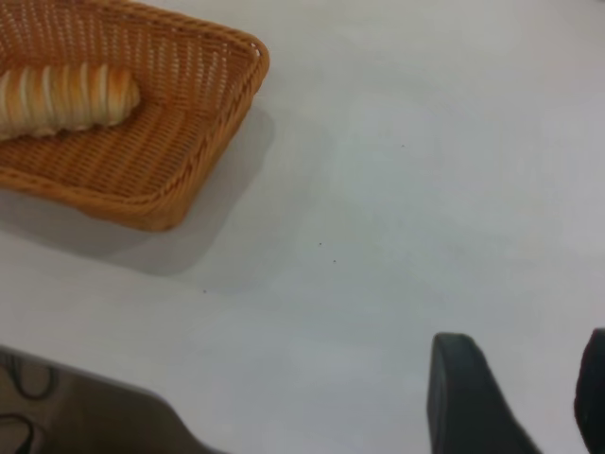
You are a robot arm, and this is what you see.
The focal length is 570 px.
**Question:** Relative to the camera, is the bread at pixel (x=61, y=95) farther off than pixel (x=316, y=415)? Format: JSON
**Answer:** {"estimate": true}

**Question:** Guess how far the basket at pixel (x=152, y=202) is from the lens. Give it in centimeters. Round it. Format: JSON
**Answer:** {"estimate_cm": 40}

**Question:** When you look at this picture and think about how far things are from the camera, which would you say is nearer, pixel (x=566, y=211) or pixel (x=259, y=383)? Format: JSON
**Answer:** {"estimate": "pixel (x=259, y=383)"}

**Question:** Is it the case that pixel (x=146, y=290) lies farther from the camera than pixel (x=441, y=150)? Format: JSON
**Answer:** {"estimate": false}

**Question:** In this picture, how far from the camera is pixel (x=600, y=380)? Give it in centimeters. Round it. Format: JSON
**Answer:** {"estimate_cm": 12}

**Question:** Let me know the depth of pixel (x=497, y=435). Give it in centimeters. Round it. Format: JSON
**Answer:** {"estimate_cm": 9}

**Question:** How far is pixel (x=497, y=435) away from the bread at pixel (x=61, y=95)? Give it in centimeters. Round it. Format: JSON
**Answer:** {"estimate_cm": 48}

